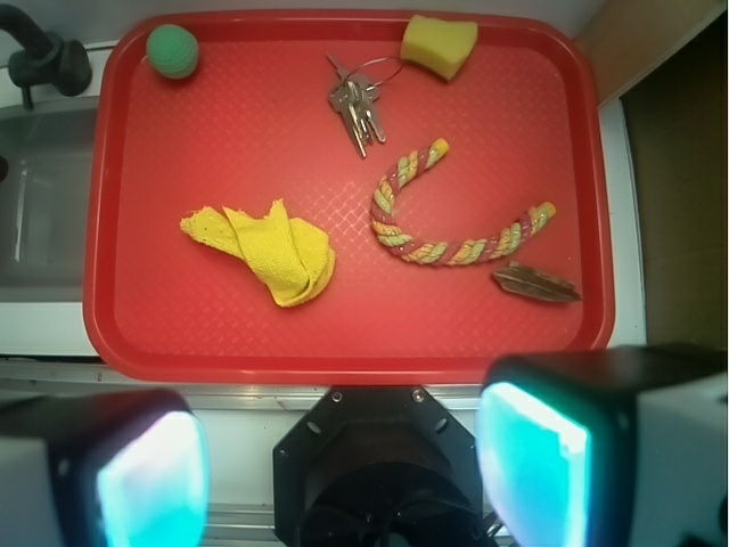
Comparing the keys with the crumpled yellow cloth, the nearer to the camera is the crumpled yellow cloth.
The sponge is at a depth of 28.7 centimeters.
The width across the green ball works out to 4.2 centimeters.
